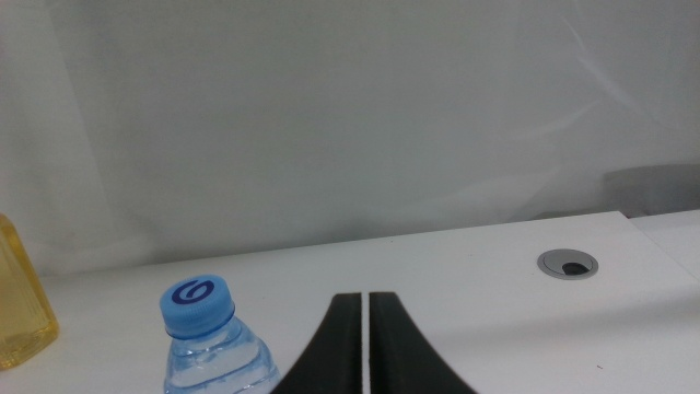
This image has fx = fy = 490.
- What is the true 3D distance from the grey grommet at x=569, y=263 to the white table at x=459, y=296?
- About 12.0 cm.
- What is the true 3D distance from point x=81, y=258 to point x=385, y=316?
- About 60.1 cm.
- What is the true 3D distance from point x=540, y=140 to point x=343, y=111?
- About 23.5 cm.
